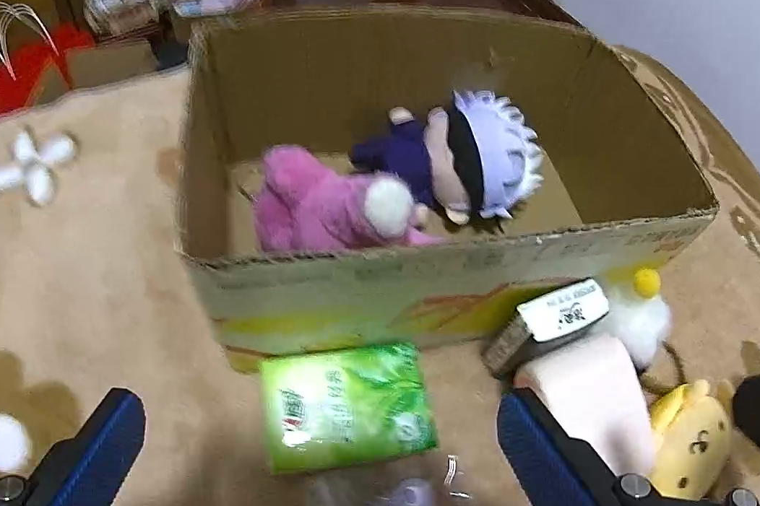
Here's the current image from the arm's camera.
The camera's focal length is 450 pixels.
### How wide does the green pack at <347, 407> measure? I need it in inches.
2.9 in

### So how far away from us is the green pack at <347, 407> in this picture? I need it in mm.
189 mm

